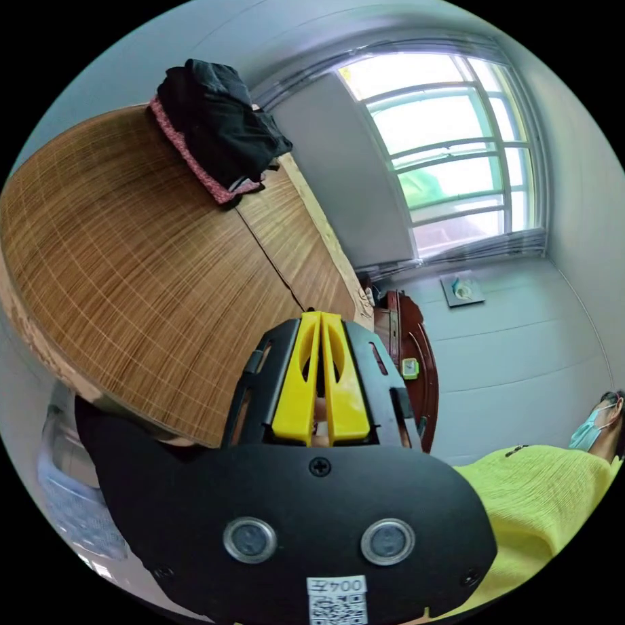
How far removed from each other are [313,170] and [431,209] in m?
1.442

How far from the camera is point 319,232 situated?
4.160 ft

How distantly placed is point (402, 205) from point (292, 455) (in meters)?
2.375

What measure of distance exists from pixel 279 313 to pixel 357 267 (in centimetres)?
206.9

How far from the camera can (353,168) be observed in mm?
1601

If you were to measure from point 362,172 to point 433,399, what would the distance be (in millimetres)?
2228

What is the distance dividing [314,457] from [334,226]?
238.3cm

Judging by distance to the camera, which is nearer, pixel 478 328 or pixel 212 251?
pixel 212 251

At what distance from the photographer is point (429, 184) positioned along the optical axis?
162.4 cm

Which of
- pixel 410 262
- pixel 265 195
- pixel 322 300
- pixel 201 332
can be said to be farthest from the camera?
pixel 410 262

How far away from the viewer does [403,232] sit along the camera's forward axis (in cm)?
204.4

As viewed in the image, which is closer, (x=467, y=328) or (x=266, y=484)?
(x=266, y=484)

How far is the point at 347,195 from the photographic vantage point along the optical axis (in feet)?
6.041

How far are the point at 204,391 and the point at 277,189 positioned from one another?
98.5 cm

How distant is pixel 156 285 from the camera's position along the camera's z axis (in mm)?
382

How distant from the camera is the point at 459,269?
2080 millimetres

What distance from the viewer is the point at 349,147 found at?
1443mm

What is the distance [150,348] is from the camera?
13.26 inches

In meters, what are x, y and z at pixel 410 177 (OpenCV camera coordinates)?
(1.059, -1.490, 1.626)

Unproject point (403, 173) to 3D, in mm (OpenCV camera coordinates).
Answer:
(966, -1517, 1614)

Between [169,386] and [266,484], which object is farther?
[169,386]

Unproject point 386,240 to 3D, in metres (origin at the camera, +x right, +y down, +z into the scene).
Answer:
(0.910, -0.898, 2.176)

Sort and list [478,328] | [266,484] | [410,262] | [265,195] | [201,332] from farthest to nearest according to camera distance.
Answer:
[410,262], [478,328], [265,195], [201,332], [266,484]
